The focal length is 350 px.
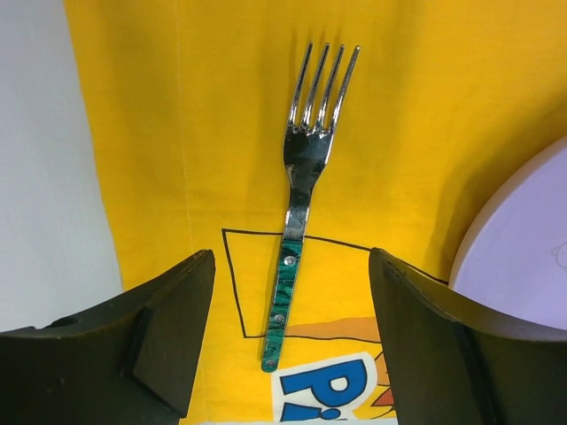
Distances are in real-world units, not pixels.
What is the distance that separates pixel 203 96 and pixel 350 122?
7.0cm

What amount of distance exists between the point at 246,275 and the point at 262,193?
2.20 inches

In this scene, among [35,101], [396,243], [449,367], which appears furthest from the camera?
[396,243]

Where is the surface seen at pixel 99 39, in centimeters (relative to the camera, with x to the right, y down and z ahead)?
(-7.8, -7.2, 14.2)

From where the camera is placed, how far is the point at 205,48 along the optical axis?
147 millimetres

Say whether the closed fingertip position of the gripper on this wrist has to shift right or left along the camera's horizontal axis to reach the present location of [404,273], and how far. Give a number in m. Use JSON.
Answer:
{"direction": "right", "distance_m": 0.037}

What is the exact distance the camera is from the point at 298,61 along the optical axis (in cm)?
15.2

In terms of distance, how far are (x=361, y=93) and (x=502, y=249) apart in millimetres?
132

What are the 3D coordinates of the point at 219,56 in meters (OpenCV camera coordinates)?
(-0.030, -0.068, 0.149)

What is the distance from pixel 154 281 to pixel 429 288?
3.22 inches

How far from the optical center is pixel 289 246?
193mm

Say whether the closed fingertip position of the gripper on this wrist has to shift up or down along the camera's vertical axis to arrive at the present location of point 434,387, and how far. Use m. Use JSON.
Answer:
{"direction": "down", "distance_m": 0.022}

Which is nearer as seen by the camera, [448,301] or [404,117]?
[448,301]

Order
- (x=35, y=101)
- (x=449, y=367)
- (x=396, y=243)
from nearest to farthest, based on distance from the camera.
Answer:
(x=449, y=367)
(x=35, y=101)
(x=396, y=243)

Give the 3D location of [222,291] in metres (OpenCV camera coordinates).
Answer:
(-0.040, 0.048, 0.213)

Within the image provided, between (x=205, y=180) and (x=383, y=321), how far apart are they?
0.107 m

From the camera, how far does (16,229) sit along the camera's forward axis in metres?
0.182

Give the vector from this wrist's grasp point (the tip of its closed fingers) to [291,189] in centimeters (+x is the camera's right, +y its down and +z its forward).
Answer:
(0.1, -3.1, 3.1)

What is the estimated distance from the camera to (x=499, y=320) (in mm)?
74

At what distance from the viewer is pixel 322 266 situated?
210 millimetres

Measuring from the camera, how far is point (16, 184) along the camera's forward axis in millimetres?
170

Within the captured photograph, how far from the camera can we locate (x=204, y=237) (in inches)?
7.57

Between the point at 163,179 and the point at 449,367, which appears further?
the point at 163,179

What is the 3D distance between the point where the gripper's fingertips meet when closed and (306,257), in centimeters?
5.8

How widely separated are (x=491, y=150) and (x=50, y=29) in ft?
0.696

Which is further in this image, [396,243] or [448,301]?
[396,243]

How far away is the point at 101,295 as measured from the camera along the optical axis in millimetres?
208
